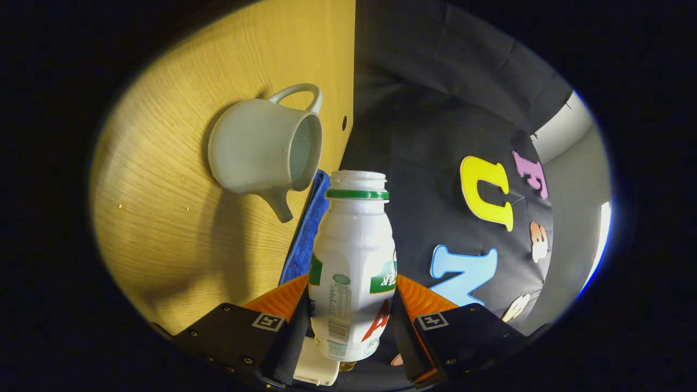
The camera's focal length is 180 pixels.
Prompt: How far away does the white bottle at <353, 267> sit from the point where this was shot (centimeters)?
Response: Around 8.4 centimeters

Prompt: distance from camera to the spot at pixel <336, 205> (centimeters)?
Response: Around 9.4 centimeters

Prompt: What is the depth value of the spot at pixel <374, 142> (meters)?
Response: Around 0.587 meters

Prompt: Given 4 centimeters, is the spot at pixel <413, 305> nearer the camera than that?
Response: No

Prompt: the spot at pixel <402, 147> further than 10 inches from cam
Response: Yes

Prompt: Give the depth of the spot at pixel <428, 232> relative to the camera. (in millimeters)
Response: Around 455 millimeters

